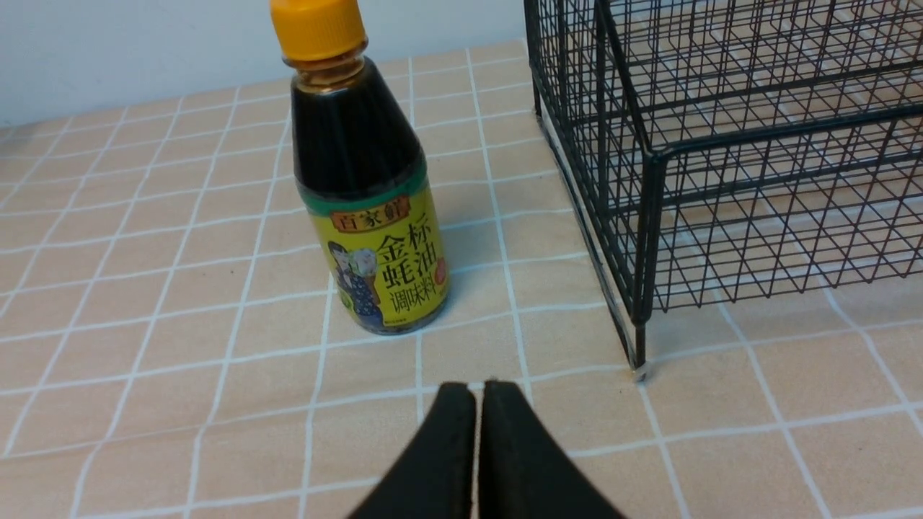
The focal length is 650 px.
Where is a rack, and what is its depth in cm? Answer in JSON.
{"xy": [729, 109], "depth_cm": 42.9}
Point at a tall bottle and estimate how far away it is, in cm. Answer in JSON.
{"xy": [360, 159], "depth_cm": 25.0}
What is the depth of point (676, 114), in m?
0.430
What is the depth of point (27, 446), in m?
0.299
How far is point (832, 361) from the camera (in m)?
0.276
